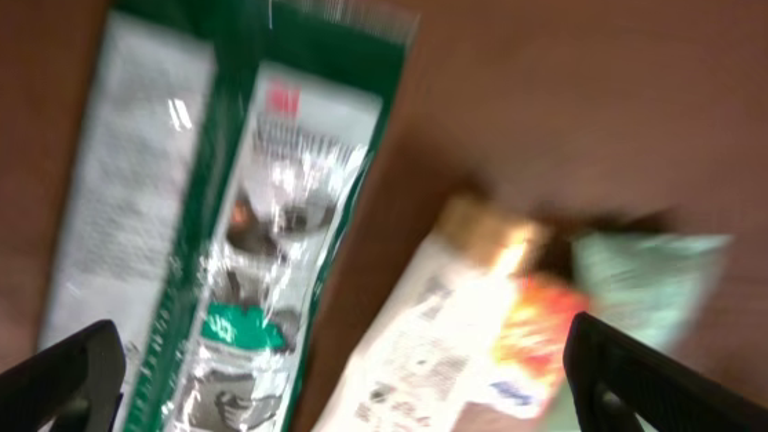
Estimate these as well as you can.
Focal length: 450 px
- Forward distance along the gripper's axis, fingertips to the teal packet at column 253, row 54?
1. 15.2 cm 2. 32.1 cm
- 1
- What lateral offset separates the teal packet at column 253, row 54 from the gripper's fingertips?
1. left by 4.5 cm 2. right by 4.5 cm
- 1
